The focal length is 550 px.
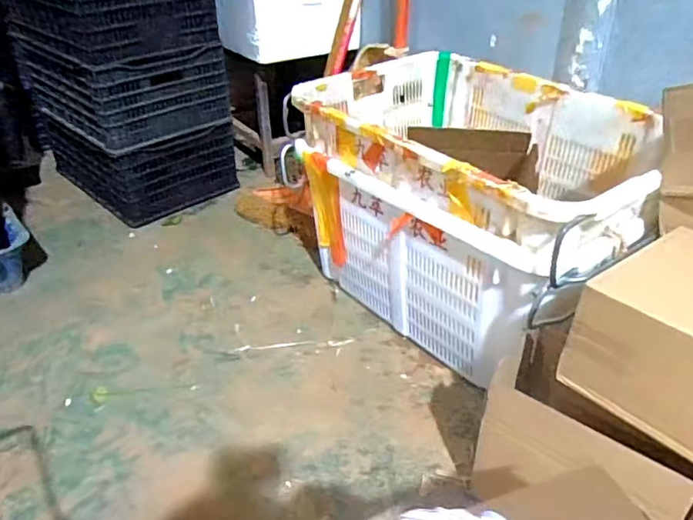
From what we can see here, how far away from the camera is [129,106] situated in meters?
1.48

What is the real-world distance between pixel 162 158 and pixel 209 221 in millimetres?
238

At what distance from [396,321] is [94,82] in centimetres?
98.9

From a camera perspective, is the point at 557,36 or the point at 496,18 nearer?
the point at 557,36

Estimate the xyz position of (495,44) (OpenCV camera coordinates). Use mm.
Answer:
(343, -497, 1261)

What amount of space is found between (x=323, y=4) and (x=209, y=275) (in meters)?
0.81

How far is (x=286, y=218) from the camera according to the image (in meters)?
1.50

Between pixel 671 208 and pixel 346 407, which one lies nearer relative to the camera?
pixel 671 208

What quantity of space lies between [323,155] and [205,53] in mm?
681

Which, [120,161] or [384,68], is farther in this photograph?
[120,161]

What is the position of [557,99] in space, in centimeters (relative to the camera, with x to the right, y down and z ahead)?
(41.6, -31.7, 108.4)

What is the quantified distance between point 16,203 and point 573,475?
172.8 cm

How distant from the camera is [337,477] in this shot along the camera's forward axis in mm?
880

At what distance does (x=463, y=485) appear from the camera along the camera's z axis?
0.86m

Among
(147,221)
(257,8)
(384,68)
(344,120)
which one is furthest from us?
(147,221)

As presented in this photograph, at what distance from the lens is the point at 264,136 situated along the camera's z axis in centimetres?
168.3

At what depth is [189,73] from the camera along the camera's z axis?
1539 mm

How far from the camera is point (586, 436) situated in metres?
0.67

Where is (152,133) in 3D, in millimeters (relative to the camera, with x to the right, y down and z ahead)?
(-547, -356, 1542)

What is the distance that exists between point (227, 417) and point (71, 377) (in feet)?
1.12

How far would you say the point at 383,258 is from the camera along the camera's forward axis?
1.07 meters

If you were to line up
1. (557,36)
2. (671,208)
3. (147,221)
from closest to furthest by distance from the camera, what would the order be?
(671,208), (557,36), (147,221)

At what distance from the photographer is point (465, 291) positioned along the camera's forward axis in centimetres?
91.6
